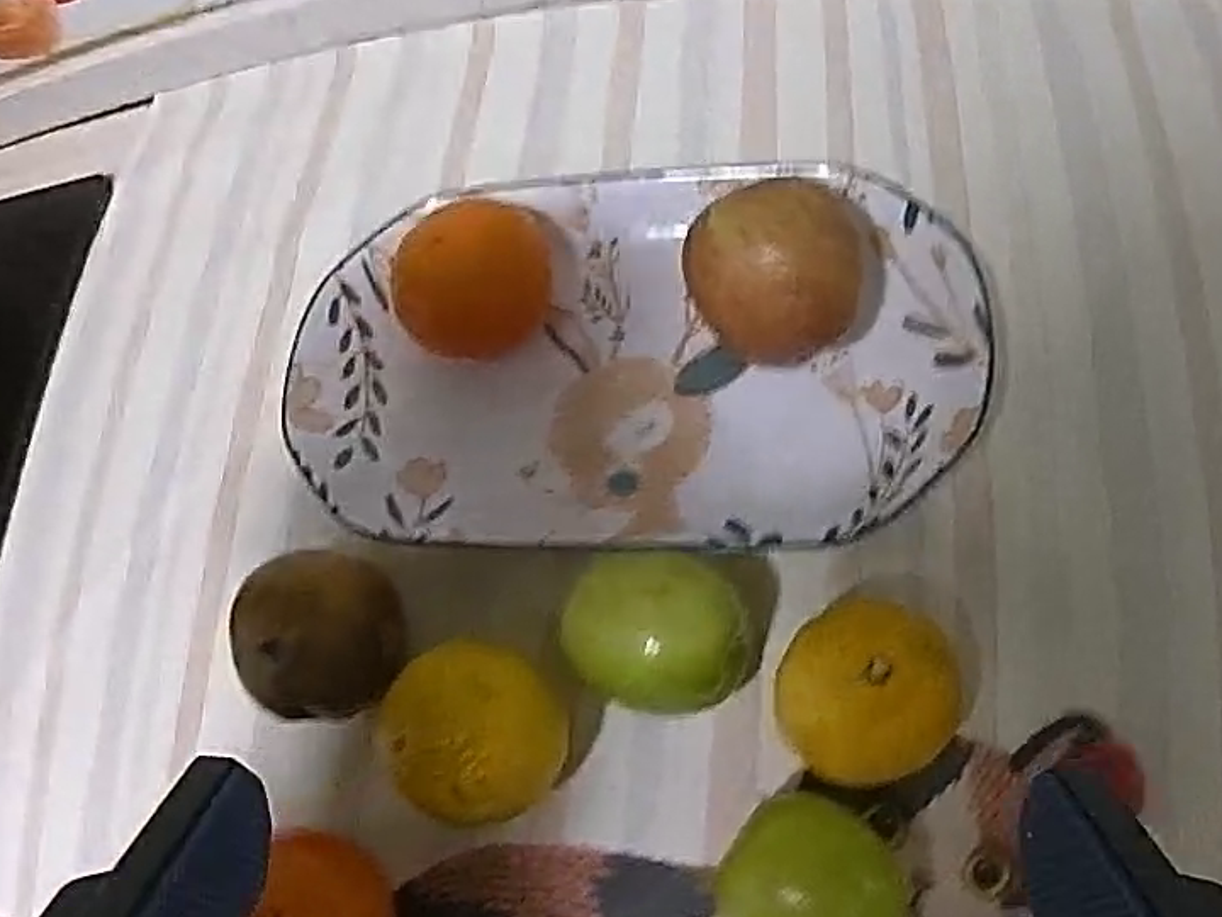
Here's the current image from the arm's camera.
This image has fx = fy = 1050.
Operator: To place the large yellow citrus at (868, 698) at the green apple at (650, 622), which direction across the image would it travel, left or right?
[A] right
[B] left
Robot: [B]
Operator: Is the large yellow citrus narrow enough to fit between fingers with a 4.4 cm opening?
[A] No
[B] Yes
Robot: [A]
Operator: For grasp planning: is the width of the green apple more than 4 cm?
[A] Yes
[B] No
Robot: [A]
